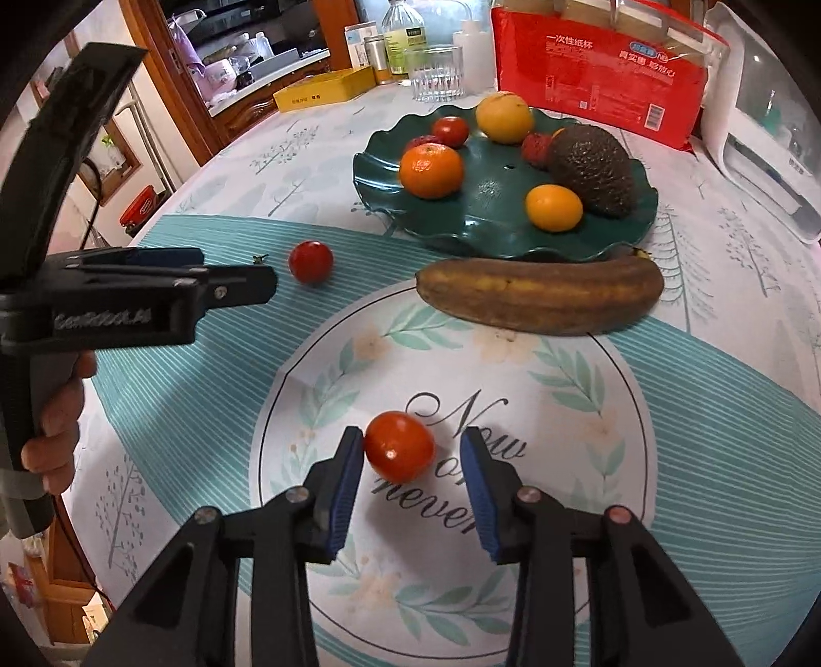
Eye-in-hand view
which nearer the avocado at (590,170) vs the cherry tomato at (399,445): the cherry tomato
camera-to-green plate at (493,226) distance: 183mm
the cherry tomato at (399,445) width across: 30mm
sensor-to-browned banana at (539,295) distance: 127mm
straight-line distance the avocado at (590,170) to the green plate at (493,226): 78mm
